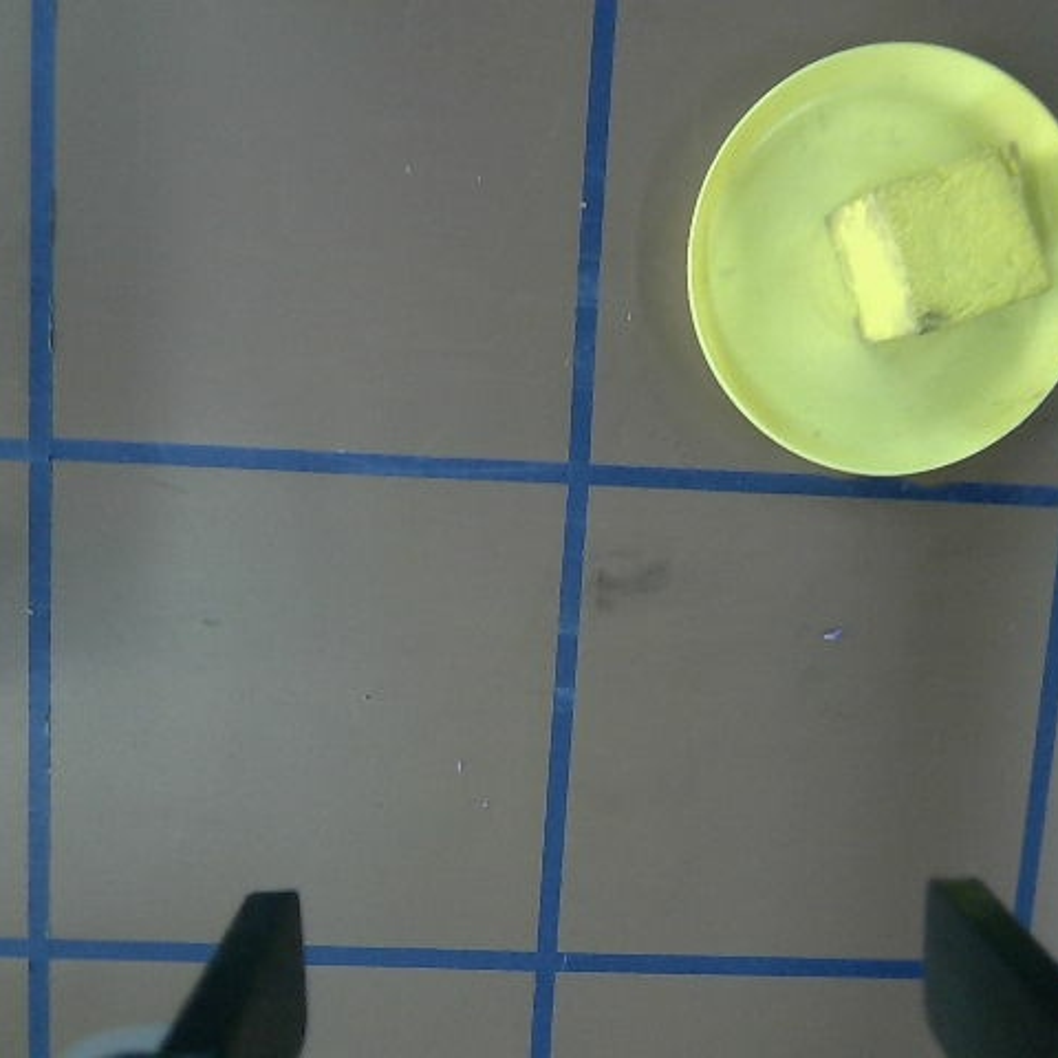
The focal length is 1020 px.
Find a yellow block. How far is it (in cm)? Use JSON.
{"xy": [937, 245], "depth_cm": 40.2}
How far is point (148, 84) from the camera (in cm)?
43.9
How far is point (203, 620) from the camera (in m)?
0.471
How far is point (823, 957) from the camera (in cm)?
50.7
